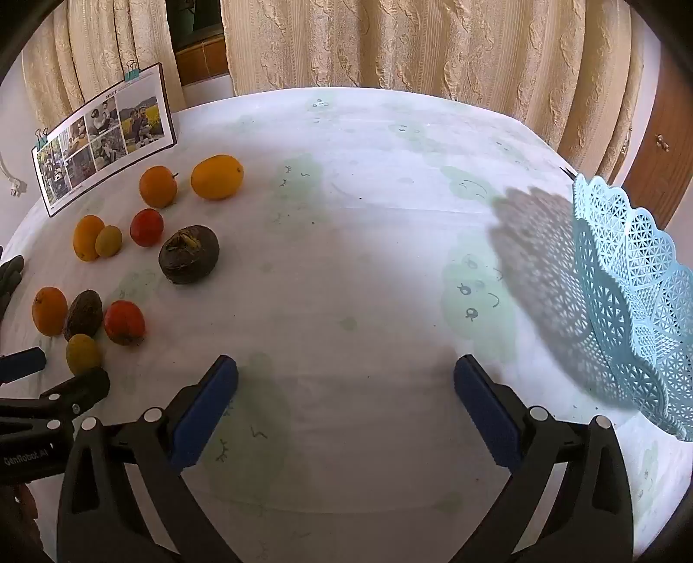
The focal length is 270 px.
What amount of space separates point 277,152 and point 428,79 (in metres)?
0.515

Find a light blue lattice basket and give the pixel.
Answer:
(627, 280)

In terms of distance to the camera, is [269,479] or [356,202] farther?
[356,202]

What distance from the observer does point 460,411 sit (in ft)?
0.325

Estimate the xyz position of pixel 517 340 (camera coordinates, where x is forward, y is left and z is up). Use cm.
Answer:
(11.7, -9.2, -3.0)

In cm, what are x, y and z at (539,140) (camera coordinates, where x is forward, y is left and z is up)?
(31.0, -33.1, 24.4)

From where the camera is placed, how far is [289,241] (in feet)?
0.524

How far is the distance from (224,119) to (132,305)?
1.133 ft

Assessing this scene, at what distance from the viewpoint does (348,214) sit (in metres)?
0.174

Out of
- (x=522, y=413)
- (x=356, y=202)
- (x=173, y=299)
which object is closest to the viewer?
(x=522, y=413)

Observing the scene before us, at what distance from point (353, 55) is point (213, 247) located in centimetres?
63.7

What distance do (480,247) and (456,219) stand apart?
0.093 ft

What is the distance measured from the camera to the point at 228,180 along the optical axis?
18.0 centimetres

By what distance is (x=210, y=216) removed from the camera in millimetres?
179

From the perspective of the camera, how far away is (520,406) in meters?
0.066

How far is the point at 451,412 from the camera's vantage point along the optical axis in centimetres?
9.9

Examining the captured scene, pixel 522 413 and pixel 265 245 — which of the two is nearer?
pixel 522 413

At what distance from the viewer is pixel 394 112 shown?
30.7 cm
